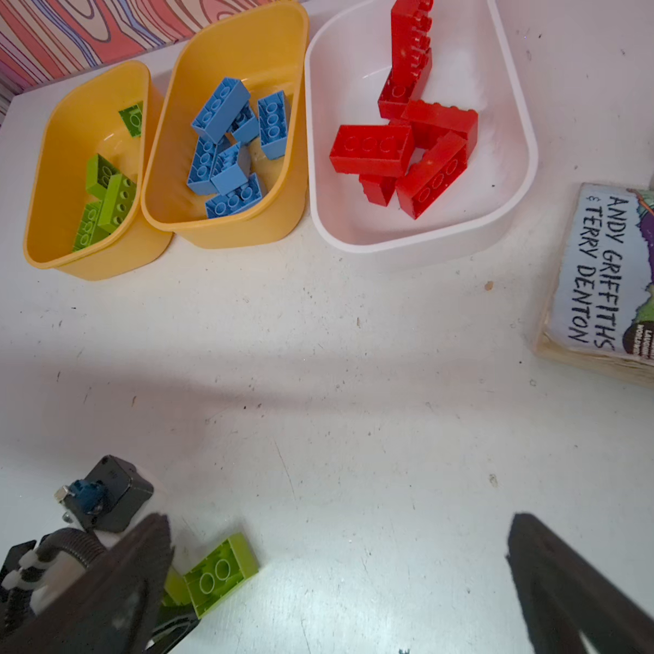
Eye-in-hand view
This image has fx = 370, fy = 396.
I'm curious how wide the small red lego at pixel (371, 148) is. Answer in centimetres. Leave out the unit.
3.9
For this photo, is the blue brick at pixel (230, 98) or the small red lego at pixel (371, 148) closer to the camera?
small red lego
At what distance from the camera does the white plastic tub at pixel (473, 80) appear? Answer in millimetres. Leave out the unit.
347
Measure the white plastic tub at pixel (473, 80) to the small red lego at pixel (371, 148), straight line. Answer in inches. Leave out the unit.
5.4
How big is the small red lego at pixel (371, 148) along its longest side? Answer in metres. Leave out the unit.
0.069
